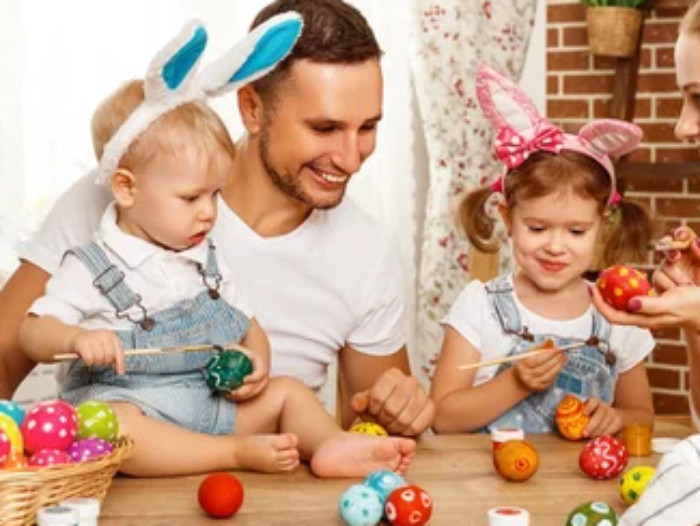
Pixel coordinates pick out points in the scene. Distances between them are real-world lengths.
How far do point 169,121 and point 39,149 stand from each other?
1806mm

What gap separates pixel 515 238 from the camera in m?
2.79

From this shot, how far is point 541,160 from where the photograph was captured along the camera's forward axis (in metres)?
2.74

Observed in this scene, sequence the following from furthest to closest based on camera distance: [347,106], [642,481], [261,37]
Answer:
[347,106]
[261,37]
[642,481]

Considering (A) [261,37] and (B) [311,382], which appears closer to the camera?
(A) [261,37]

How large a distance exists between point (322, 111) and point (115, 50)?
5.23ft

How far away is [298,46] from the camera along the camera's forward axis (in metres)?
2.68

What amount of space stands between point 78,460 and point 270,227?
1.05 metres

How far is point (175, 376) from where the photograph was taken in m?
2.21

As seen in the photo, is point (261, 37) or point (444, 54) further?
point (444, 54)

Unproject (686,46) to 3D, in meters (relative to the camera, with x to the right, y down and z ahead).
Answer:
(0.49, -0.31, 2.24)

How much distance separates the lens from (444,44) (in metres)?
4.91

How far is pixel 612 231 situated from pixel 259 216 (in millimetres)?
891

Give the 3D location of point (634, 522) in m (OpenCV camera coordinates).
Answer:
(0.30, 0.28, 1.65)

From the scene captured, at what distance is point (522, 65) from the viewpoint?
5.27 meters

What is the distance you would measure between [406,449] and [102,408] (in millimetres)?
419

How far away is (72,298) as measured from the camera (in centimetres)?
221

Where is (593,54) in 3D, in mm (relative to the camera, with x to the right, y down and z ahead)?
(875, -747, 5546)

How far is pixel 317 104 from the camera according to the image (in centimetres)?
266

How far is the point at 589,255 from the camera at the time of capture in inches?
107

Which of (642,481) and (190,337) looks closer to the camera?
(642,481)

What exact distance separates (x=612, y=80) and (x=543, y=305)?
295 cm

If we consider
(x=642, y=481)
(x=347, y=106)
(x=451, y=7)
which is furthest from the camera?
(x=451, y=7)
